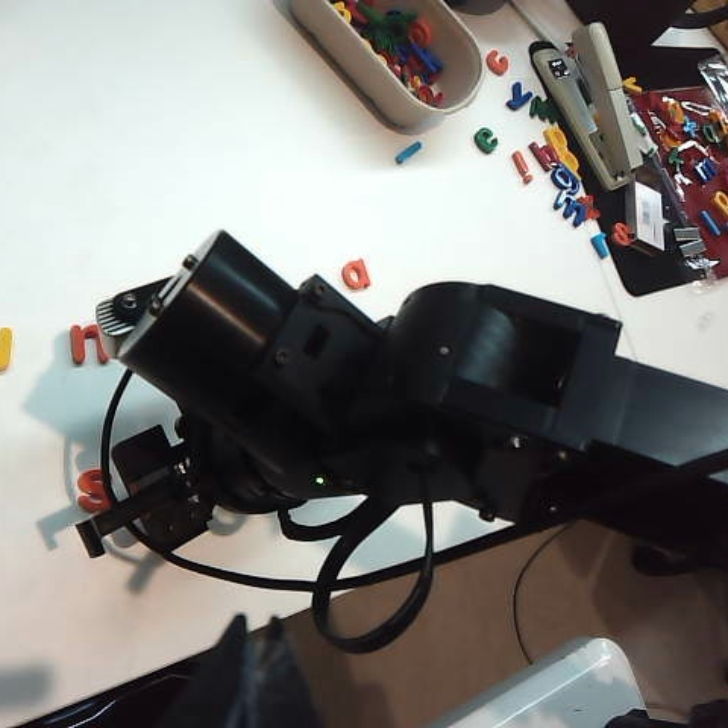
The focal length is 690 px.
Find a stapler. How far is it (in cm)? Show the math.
Location: (584, 87)
Endpoints: (574, 61), (619, 187)
Size in the image = sqrt((619 - 574)^2 + (187 - 61)^2) = 134 px
Physical size ≈ 13.8 cm
Distance from the camera = focal length * physical size / size in the image = 690 * 13.8 / 134 = 71.1 cm
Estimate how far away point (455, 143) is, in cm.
63.3
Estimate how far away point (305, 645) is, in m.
1.180
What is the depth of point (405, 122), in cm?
59.2
